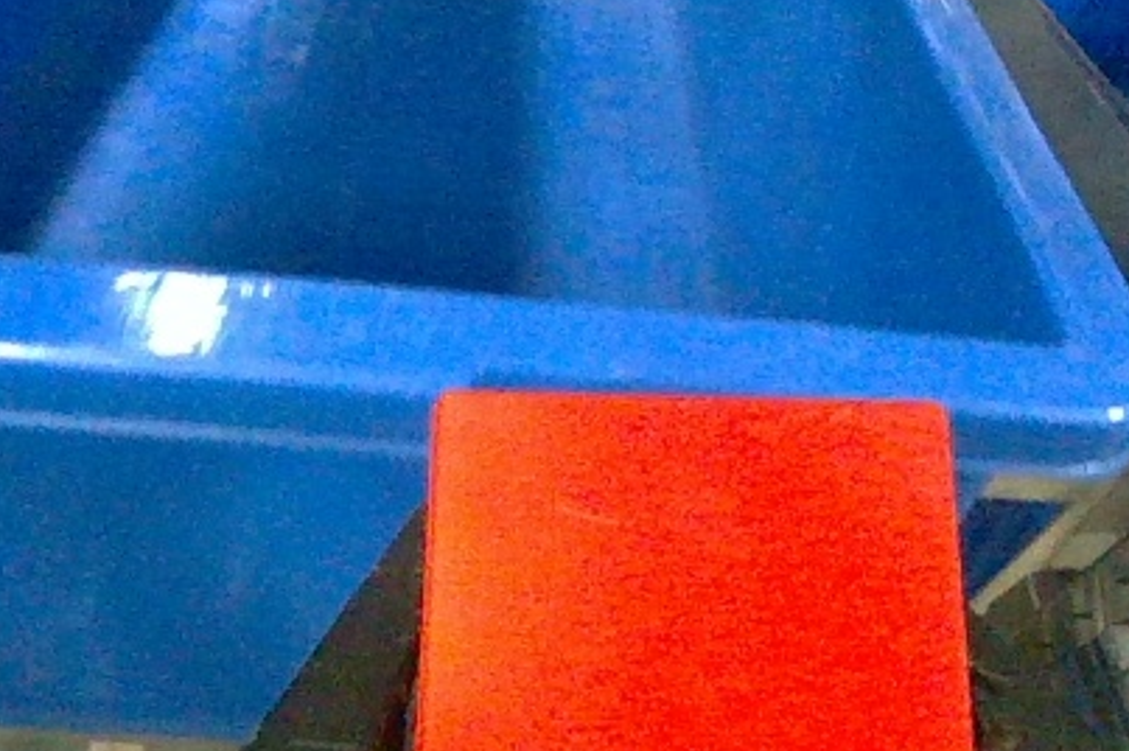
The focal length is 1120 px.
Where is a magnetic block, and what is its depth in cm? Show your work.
Position in the image: (684, 665)
Opposite edges: (418, 668), (967, 668)
Apparent size = 967 - 418 = 549 px
Real size: about 3.5 cm
Depth = focal length * real size / apparent size = 1120 * 3.5 / 549 = 7.1 cm
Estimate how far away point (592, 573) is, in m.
0.071
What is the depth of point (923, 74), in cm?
26.7
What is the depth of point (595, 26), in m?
0.600
